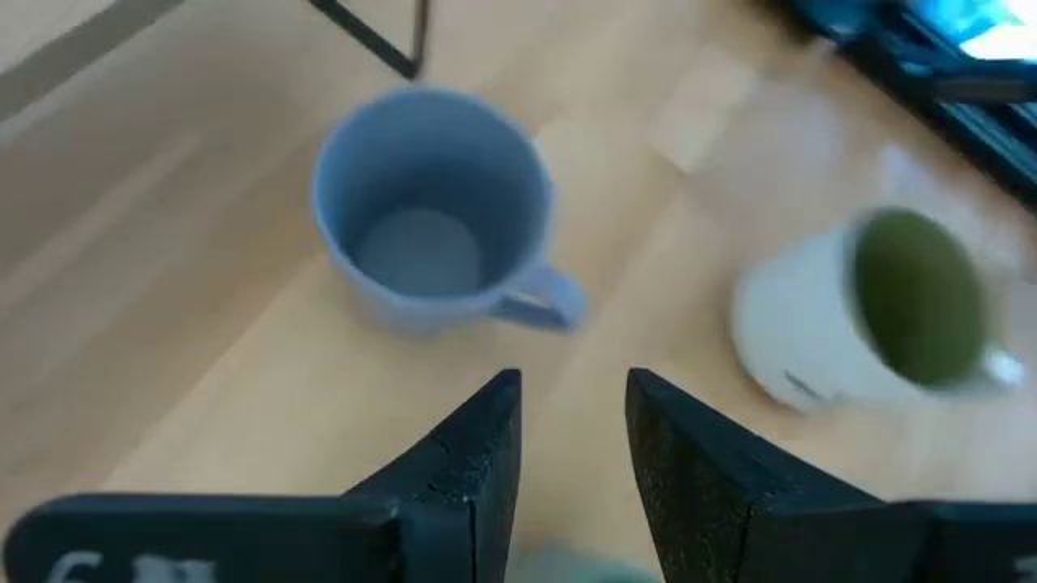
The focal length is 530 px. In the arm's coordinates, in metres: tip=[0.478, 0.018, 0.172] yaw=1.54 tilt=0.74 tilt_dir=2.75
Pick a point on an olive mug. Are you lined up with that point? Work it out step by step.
Olive mug: at (908, 316)
Spot straight below the gripper: (443, 439)
Gap right in the image ≈ 0.255 m
Gap up in the image ≈ 0.068 m
Image right, in the arm's axes = (cos(yaw), sin(yaw)) = (cos(1.54), sin(1.54)) = (0.031, 1.000)
Image up, in the arm's axes = (-sin(yaw), cos(yaw)) = (-1.000, 0.031)
Move = gap right × image right + gap up × image up = 0.255 × (0.031, 1.000) + 0.068 × (-1.000, 0.031) = (-0.060, 0.257) m
Goal = tip + move = (0.478, 0.018) + (-0.060, 0.257) = (0.418, 0.275) m
Distance to move = √((-0.060)² + 0.257²) = 0.264 m
Lined up (within 0.02 m)? 0.264 ≥ 0.02, so no
